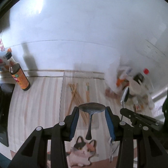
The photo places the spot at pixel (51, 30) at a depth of 23.6 centimetres.
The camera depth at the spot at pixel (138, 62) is 38.3 centimetres.
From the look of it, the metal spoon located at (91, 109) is 11.5 centimetres from the camera.
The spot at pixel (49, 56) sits 34.7 centimetres from the camera.
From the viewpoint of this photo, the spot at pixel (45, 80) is 43.0 centimetres away.
